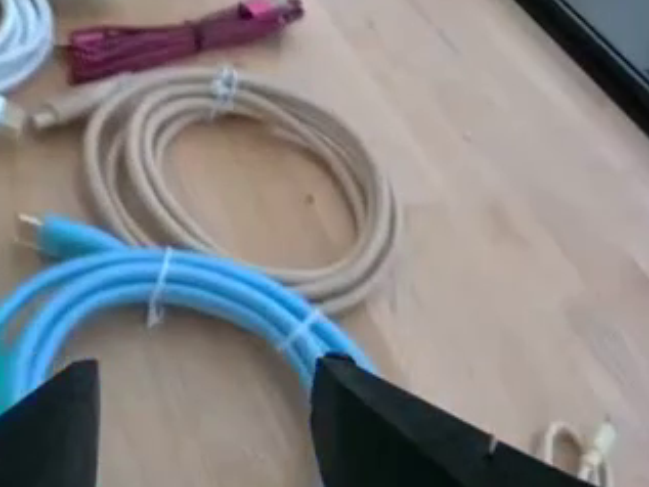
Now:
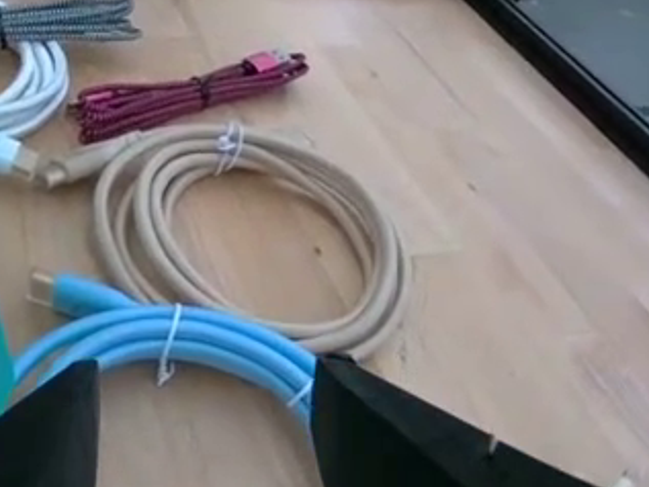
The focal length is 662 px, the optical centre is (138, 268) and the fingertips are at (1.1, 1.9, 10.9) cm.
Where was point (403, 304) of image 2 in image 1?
[395, 253]
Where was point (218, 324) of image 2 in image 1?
[208, 268]
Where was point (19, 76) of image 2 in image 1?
[1, 28]
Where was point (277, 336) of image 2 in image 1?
[267, 281]
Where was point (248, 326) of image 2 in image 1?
[239, 271]
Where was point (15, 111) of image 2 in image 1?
out of view
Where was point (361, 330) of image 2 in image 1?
[352, 277]
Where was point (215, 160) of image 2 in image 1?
[209, 105]
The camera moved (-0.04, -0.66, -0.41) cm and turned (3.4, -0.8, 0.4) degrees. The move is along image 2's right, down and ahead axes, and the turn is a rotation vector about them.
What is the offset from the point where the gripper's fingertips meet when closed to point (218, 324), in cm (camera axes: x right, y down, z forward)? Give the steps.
Same point in image 1: (208, 268)
Lens distortion: small
Without the rotation = (208, 268) rotated by (-3.4, 0.8, -0.4) degrees = (218, 307)
Parallax in y = 307 − 324 = -17 px
Pixels from centre = 307 − 268 = 39 px
Depth = (focal length × move down − pixels from centre × move ahead) / parallax = (662 × (-0.66) − 39 × (-0.41)) / (-17) = (-436.92 − (-15.99)) / (-17) = -420.93 / (-17) = 24.8 cm
Right of the camera = (x − centre x) × depth / focal length = (218 − 138) × 24.8 / 662 = 3.0 cm
Down from the camera = (y − centre y) × depth / focal length = (324 − 268) × 24.8 / 662 = 2.1 cm
Offset = (right, down, depth) − fingertips = (3.0, 2.1, 24.8) − (1.1, 1.9, 10.9) = (1.9, 0.2, 13.9) cm
Is that point where the fingertips would close? no
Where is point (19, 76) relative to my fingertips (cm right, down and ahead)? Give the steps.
Same point in image 1: (1, 28)
Lens distortion: too large to triangulate
Depth by eye ≈ 33.3 cm
Right of the camera = (x − centre x) × depth / focal length = (19 − 138) × 33.3 / 662 = -6.0 cm
Down from the camera = (y − centre y) × depth / focal length = (76 − 268) × 33.3 / 662 = -9.7 cm
Offset = (right, down, depth) − fingertips = (-6.0, -9.7, 33.3) − (1.1, 1.9, 10.9) = (-7.1, -11.6, 22.4) cm
Is that point where the fingertips would close? no
